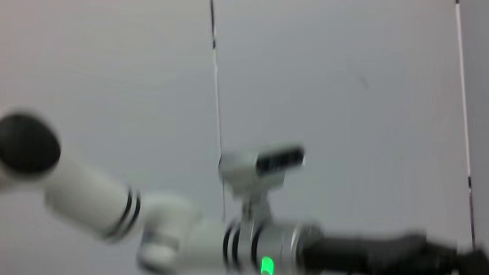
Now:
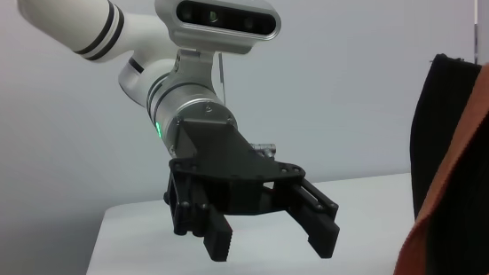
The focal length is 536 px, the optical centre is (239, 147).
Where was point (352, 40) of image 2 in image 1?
[350, 196]
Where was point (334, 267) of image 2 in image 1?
out of view
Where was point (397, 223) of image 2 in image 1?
out of view
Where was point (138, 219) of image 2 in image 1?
out of view
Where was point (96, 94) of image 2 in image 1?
[101, 244]
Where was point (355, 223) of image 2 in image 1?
out of view
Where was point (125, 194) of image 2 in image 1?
out of view
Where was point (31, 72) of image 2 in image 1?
[42, 223]
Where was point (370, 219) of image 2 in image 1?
out of view
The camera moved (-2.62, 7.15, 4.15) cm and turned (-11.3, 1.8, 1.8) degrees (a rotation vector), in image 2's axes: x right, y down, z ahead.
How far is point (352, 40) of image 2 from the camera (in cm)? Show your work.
Match in image 1: (350, 196)
Lens distortion: small
Corrected for the turn = (350, 196) rotated by (11.3, -1.8, -1.8) degrees = (333, 87)
Shift in y = 87 - 40 = 47 px
Pixels from centre = 87 - 147 = -60 px
Depth = (focal length * move down - pixels from centre * move ahead) / shift = (536 * 7.15 - (-60) * 4.15) / 47 = (3832.4 - (-249)) / 47 = 4081.4 / 47 = 86.8 cm
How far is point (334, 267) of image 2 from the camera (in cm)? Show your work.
Match in image 1: out of view, so can't triangulate
Depth ≈ 60.2 cm
